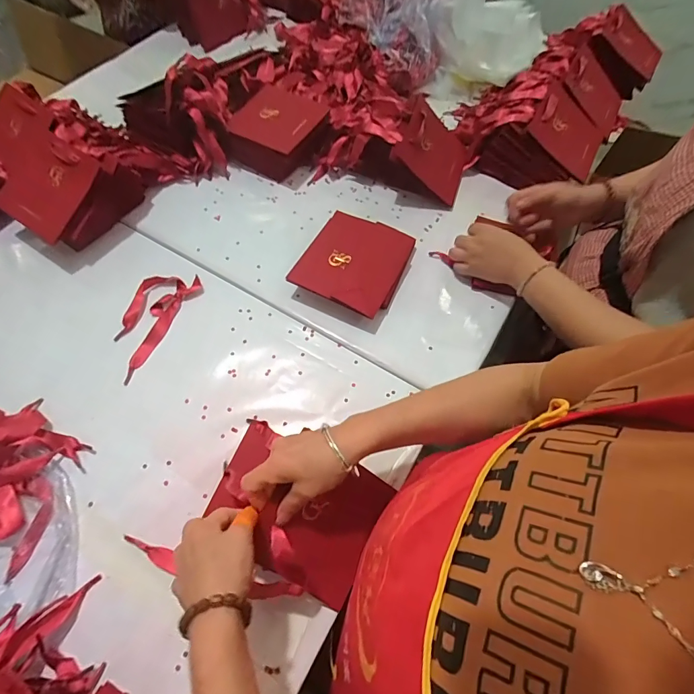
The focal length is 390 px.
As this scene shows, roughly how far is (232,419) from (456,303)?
1.208 feet

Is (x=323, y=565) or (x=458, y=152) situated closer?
(x=323, y=565)

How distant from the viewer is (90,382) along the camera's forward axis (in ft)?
1.75

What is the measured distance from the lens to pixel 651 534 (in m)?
0.16

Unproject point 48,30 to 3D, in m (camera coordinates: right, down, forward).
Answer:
(-0.833, -0.882, 1.098)

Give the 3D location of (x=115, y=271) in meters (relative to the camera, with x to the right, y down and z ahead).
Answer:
(-0.367, -0.120, 0.624)

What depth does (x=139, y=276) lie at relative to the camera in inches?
24.42

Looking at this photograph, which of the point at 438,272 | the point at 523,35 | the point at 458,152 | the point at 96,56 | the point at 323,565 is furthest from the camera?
the point at 96,56

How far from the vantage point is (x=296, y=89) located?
2.474ft

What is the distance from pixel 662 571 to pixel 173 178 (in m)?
0.80

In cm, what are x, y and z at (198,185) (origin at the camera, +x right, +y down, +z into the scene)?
(-26.5, -28.8, 70.5)

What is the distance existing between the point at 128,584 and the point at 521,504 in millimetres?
441

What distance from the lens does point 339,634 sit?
17.19 inches

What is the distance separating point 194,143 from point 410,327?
488mm

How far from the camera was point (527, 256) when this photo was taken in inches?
21.19

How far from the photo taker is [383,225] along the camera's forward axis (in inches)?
25.17

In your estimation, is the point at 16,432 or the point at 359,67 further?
the point at 359,67

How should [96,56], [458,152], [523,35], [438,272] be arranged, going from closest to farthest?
1. [438,272]
2. [458,152]
3. [523,35]
4. [96,56]

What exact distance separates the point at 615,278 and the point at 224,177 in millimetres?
648

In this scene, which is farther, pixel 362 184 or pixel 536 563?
pixel 362 184

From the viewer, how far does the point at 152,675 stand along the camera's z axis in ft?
1.30

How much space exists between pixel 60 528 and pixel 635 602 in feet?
1.74

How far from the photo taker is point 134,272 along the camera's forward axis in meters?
0.62
